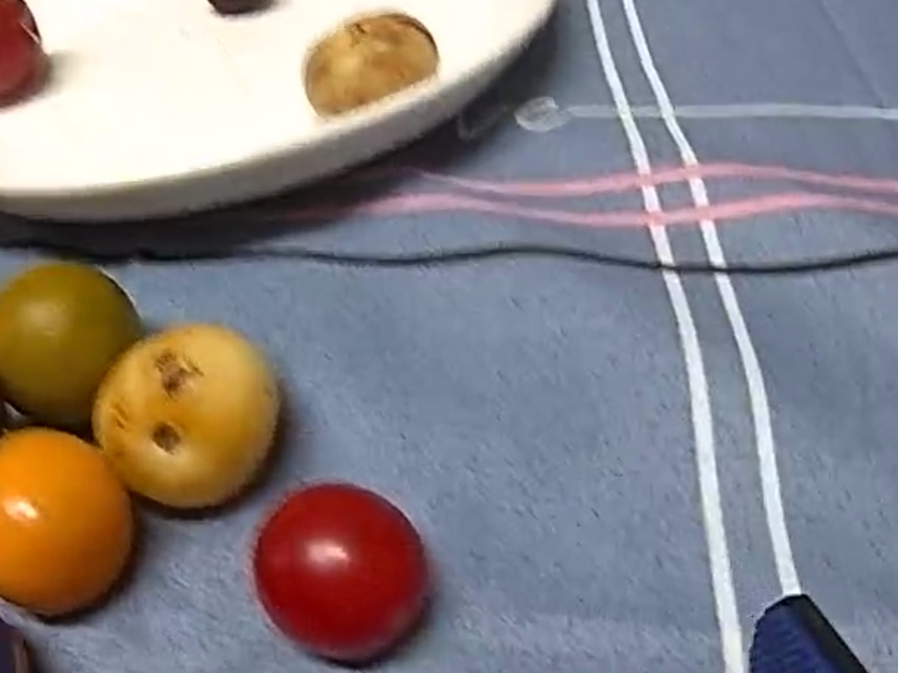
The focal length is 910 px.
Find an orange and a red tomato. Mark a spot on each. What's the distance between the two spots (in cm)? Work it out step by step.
Orange: at (44, 511), depth: about 16.1 cm
Red tomato: at (339, 558), depth: about 15.3 cm
Gap in the image plane: about 5.7 cm
Depth gap = 16.1 - 15.3 = 0.8 cm
Distance = sqrt(gap in the image plane^2 + depth gap^2) = sqrt(5.7^2 + 0.8^2) = 5.8 cm
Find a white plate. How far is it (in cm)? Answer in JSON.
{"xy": [167, 106], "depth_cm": 29.4}
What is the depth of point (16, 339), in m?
0.191
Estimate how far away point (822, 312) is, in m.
0.201
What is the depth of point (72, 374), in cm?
19.1
